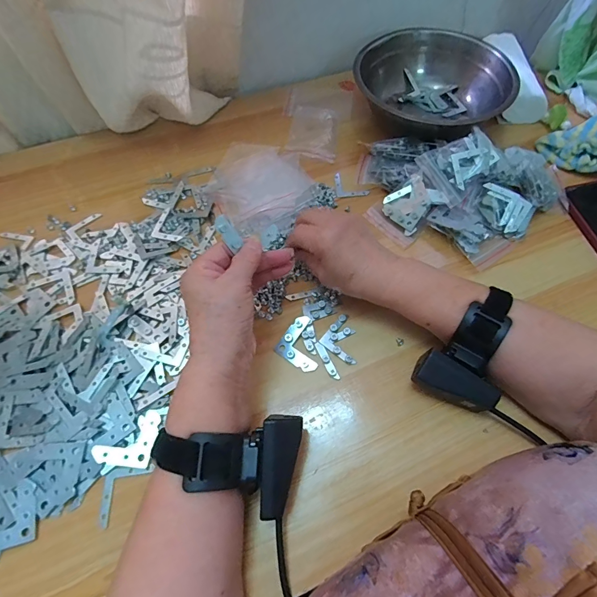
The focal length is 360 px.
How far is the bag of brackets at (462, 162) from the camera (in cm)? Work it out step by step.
Endpoints: (430, 186), (490, 140)
True size ≈ 8.9 cm
Apparent size = √((490 − 430)² + (186 − 140)²) = 76 px
Depth = focal length × true size / apparent size = 360 × 8.9 / 76 = 42.2 cm
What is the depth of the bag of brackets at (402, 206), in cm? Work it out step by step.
Endpoints: (421, 175), (374, 225)
True size ≈ 8.1 cm
Apparent size = √((421 − 374)² + (225 − 175)²) = 69 px
Depth = focal length × true size / apparent size = 360 × 8.1 / 69 = 42.3 cm
